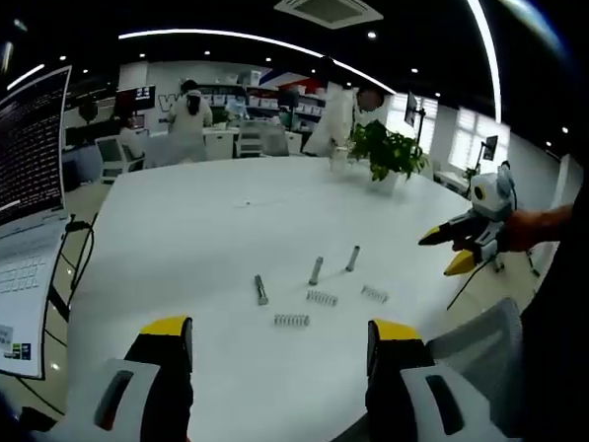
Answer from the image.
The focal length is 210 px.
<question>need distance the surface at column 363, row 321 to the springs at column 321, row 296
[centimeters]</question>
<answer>roughly 8.6 centimeters</answer>
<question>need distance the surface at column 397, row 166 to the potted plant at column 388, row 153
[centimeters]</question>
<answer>roughly 7.3 centimeters</answer>
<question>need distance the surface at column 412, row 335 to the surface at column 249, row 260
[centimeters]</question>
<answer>roughly 36.2 centimeters</answer>
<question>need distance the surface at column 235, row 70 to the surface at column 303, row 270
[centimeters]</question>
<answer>roughly 614.0 centimeters</answer>
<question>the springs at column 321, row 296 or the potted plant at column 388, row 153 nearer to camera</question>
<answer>the springs</answer>
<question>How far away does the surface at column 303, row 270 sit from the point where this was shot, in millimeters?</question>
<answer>roughly 401 millimeters</answer>
